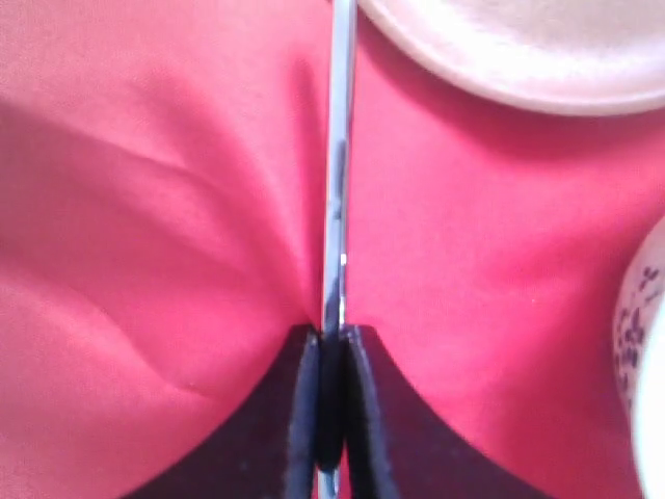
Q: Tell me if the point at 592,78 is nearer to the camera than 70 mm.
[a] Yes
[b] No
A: [b]
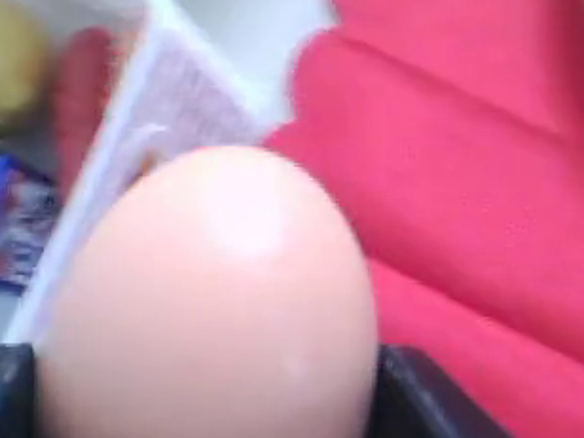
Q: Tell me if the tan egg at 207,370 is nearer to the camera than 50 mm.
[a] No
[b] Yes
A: [a]
